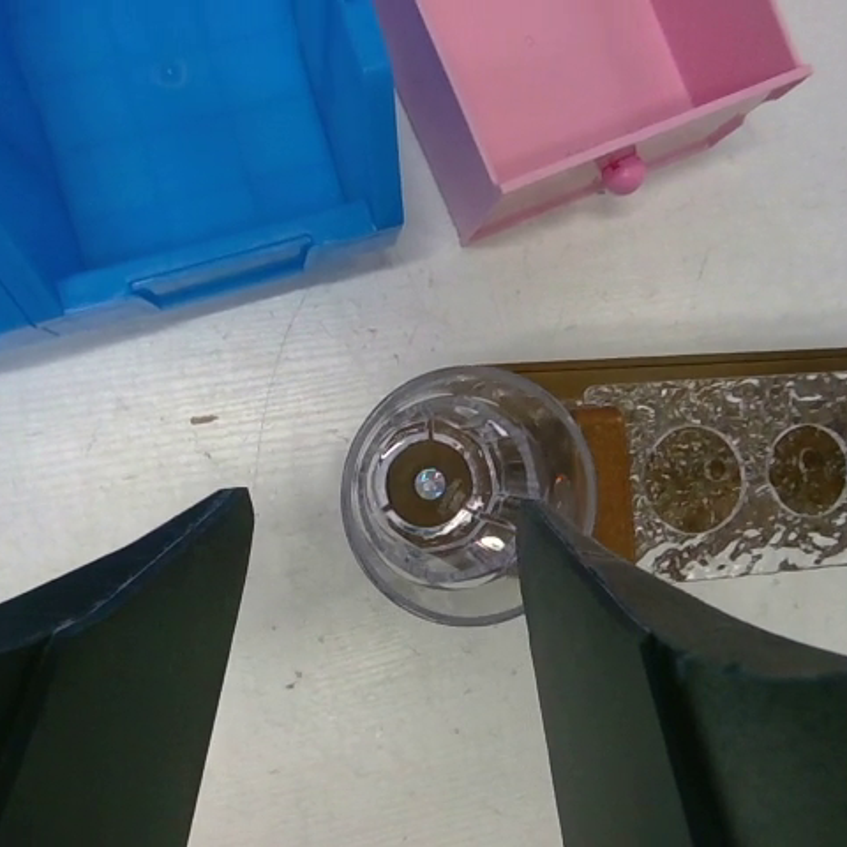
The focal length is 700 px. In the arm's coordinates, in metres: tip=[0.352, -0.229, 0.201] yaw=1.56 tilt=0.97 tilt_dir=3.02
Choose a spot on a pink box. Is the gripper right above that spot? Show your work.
Pink box: at (542, 104)
Going straight down, the gripper lands at: (357, 502)
Gap right in the image: about 0.098 m
Gap up in the image: about 0.196 m
Image right, in the arm's axes = (cos(yaw), sin(yaw)) = (cos(1.56), sin(1.56)) = (0.011, 1.000)
Image up, in the arm's axes = (-sin(yaw), cos(yaw)) = (-1.000, 0.011)
Move = gap right * image right + gap up * image up = 0.098 * (0.011, 1.000) + 0.196 * (-1.000, 0.011) = (-0.195, 0.100) m
Goal = tip + move = (0.352, -0.229) + (-0.195, 0.100) = (0.157, -0.129) m
Distance to move = sqrt((-0.195)^2 + 0.100^2) = 0.219 m
Lined up (within 0.02 m)? 0.219 >= 0.02, so no
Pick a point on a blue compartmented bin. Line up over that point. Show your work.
Blue compartmented bin: at (92, 157)
Going straight down, the gripper lands at: (357, 502)
Gap right in the image: about -0.117 m
Gap up in the image: about 0.156 m
Image right, in the arm's axes = (cos(yaw), sin(yaw)) = (cos(1.56), sin(1.56)) = (0.011, 1.000)
Image up, in the arm's axes = (-sin(yaw), cos(yaw)) = (-1.000, 0.011)
Move = gap right * image right + gap up * image up = -0.117 * (0.011, 1.000) + 0.156 * (-1.000, 0.011) = (-0.157, -0.115) m
Goal = tip + move = (0.352, -0.229) + (-0.157, -0.115) = (0.195, -0.344) m
Distance to move = sqrt((-0.157)^2 + (-0.115)^2) = 0.195 m
Lined up to begin with (within 0.02 m)? 0.195 >= 0.02, so no
